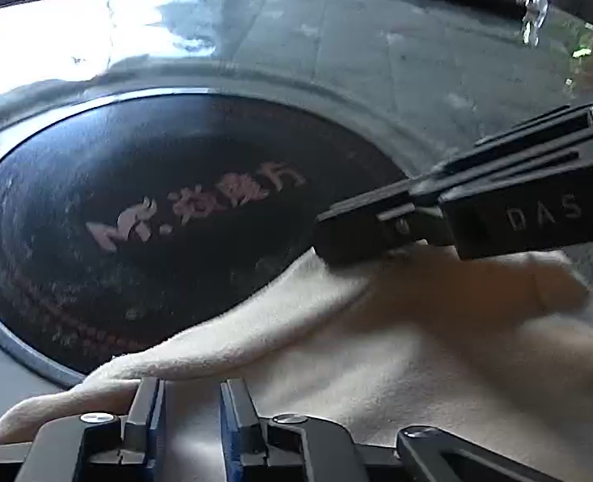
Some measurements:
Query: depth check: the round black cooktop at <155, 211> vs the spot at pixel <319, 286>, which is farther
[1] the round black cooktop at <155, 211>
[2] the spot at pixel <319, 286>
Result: [1]
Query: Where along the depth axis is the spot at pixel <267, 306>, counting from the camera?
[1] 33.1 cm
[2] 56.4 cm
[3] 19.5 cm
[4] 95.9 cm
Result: [3]
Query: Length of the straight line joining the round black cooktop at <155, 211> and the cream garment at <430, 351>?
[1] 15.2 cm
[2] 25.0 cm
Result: [1]
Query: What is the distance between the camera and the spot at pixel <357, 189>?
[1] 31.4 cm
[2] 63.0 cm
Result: [1]
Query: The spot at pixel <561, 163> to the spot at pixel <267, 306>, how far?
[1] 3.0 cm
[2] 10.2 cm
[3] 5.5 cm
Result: [2]
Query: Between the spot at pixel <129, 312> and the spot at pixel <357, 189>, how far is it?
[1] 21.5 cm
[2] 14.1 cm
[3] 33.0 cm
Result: [2]
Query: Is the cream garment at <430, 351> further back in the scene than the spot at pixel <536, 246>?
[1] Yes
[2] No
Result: [1]
